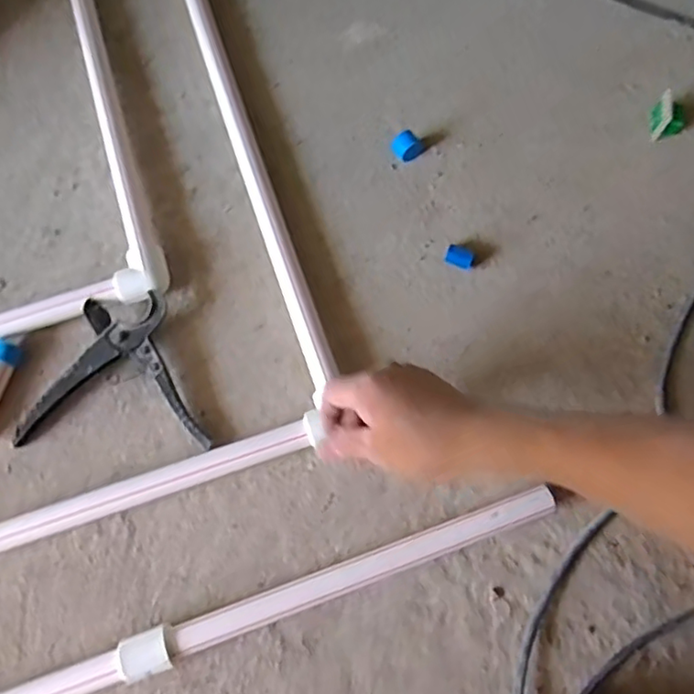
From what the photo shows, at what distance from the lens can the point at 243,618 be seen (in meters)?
0.530

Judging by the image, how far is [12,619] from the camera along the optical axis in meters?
0.541

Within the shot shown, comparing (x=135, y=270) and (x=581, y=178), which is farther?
(x=581, y=178)

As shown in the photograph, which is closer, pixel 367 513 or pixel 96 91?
pixel 367 513

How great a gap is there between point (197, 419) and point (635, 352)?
1.435ft

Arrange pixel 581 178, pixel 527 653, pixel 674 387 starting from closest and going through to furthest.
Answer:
pixel 527 653
pixel 674 387
pixel 581 178

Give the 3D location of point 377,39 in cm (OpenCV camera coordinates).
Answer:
(3.6, -35.7, 71.3)

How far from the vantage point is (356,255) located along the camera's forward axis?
64.2 centimetres

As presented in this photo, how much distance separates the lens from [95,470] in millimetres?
582

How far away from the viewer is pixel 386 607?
0.542 m

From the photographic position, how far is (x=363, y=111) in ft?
2.267

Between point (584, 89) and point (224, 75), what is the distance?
40.5 centimetres

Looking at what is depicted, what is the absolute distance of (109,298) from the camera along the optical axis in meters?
0.603

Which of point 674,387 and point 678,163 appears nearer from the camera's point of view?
point 674,387

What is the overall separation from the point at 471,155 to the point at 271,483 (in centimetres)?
40.9

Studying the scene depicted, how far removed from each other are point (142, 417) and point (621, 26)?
694 millimetres

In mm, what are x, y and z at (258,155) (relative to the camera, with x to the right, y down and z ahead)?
(-94, -205, 655)

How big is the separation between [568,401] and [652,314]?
0.437ft

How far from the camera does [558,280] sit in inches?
24.95

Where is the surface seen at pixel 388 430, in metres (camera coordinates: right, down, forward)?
(0.030, 0.061, 0.448)

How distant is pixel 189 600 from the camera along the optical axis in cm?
54.8

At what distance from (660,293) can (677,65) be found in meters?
0.282

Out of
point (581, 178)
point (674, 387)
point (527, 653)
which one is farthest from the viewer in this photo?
point (581, 178)
